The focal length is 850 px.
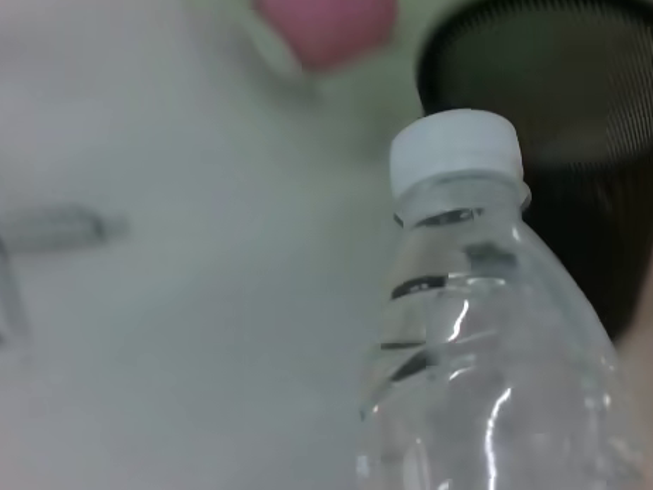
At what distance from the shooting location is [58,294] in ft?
1.16

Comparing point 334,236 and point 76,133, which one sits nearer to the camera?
point 334,236

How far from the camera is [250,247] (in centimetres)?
36.1

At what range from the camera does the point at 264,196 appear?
0.38m

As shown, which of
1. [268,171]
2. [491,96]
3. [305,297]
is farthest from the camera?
[268,171]

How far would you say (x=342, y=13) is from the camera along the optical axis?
1.236 feet

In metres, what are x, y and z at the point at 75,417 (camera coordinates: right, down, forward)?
(-0.094, 0.064, 0.319)

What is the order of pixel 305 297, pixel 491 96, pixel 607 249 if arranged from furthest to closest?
pixel 305 297 → pixel 491 96 → pixel 607 249

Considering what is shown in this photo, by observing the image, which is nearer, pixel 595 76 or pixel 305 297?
pixel 595 76

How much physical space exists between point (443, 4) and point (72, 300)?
0.24 metres

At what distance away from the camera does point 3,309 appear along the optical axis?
0.35 meters

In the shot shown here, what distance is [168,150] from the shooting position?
1.316 ft

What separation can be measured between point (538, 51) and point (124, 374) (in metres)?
0.19

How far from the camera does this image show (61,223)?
0.37 m

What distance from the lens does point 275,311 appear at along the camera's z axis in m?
0.34

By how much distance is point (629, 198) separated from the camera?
0.806 feet

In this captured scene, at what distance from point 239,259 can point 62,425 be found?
0.313ft

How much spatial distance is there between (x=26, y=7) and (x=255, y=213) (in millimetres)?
213

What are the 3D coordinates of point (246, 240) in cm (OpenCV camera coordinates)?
(-3.4, -0.2, 36.3)

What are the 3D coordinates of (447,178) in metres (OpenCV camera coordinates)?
(0.029, -0.016, 0.203)

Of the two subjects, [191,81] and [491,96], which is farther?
[191,81]

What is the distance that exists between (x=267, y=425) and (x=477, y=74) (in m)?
0.14

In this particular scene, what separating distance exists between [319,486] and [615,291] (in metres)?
0.12
